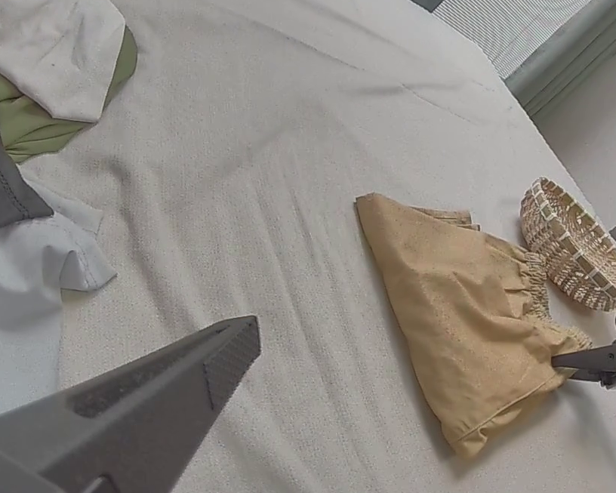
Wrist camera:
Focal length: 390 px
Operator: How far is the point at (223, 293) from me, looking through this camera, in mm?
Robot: I'd estimate 298 mm.
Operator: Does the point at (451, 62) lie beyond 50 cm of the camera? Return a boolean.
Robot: True
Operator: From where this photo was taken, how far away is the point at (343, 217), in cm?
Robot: The depth is 40 cm.
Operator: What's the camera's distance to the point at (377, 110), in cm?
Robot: That's 55 cm.
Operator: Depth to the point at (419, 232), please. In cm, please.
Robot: 41 cm from the camera.
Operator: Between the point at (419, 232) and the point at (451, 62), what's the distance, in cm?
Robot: Just about 81 cm.
